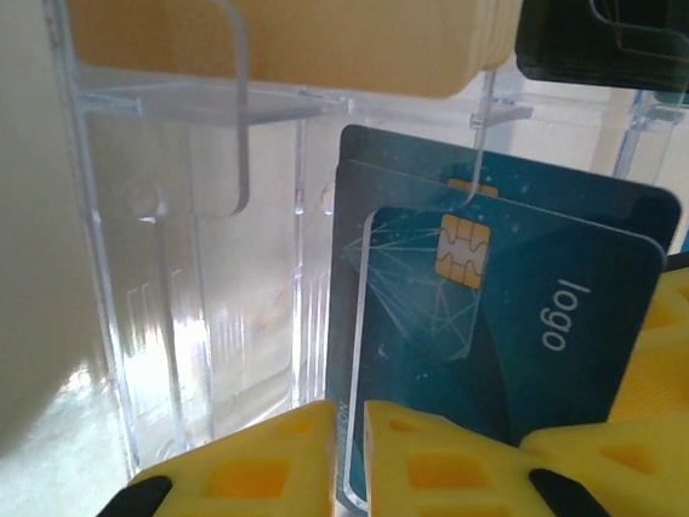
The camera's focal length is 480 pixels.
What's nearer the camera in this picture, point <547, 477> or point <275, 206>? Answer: point <547, 477>
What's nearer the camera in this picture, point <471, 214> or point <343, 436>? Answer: point <471, 214>
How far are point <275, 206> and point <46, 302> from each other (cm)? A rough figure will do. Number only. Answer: 5
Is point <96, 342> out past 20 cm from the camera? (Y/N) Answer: N.
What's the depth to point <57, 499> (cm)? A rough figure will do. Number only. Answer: 9
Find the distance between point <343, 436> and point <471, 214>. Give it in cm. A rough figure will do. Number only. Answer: 5
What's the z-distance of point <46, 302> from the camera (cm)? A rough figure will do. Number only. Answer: 7
